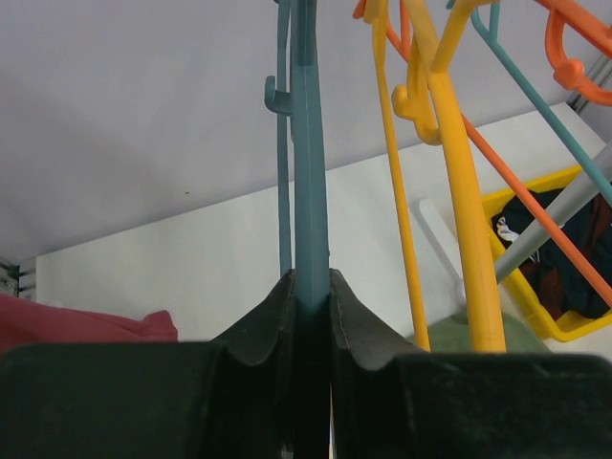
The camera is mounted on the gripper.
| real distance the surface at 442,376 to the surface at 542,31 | 0.771 metres. |
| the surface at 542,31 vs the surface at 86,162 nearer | The surface at 86,162. |
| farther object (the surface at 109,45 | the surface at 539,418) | The surface at 109,45. |
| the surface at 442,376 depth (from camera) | 0.032 metres. |
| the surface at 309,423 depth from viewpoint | 0.098 metres. |
